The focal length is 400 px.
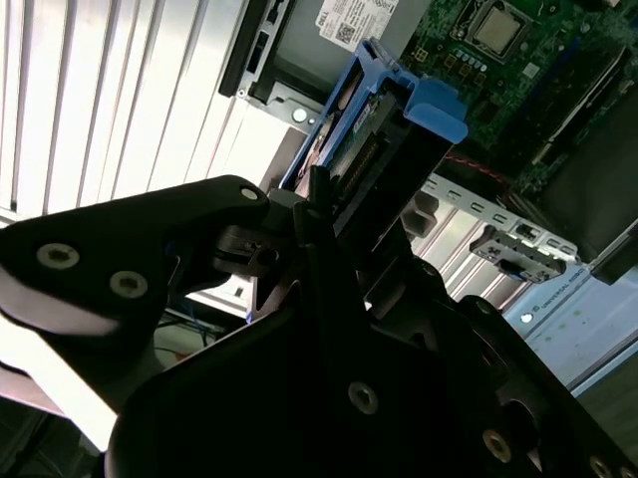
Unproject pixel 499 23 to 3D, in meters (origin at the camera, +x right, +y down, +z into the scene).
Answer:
(0.171, -0.201, 0.368)

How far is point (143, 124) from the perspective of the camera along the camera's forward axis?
0.45 m

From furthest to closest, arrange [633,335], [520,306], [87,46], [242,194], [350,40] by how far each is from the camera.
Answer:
[633,335] → [520,306] → [87,46] → [350,40] → [242,194]

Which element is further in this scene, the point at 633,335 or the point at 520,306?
the point at 633,335

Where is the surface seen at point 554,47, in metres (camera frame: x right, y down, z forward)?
(0.230, -0.185, 0.380)

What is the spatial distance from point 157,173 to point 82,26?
0.17 meters

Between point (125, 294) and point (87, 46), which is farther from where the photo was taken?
point (87, 46)

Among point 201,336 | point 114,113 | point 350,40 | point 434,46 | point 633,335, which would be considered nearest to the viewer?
point 350,40

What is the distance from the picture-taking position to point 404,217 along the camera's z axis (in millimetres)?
475

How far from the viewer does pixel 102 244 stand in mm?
75

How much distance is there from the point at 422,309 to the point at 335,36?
0.22 metres

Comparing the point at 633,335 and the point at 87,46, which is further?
the point at 633,335

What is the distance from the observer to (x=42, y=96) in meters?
0.44

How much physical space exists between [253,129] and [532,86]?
0.30 metres

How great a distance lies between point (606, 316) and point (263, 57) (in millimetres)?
570

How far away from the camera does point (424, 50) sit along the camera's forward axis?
37.9 cm

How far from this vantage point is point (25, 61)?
1.379 feet

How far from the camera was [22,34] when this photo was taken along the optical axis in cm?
40.6

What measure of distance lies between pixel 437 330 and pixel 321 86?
22.2 centimetres

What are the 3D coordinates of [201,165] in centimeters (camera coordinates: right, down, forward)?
(-14.1, -8.6, 47.8)

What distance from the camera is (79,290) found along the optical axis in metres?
0.07

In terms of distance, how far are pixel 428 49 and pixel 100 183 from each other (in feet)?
1.36

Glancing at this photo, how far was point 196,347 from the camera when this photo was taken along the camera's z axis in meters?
1.60
